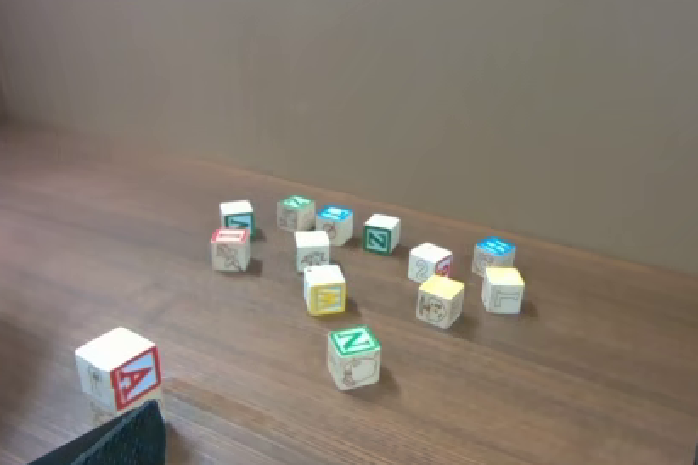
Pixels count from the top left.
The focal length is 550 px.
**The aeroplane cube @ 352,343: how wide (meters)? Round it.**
0.03 meters.

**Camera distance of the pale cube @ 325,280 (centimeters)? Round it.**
45 centimeters.

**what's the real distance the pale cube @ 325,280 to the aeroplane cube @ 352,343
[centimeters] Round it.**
9 centimeters.

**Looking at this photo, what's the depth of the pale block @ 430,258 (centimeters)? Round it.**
51 centimeters.

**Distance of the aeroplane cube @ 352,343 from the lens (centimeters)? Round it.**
38 centimeters.

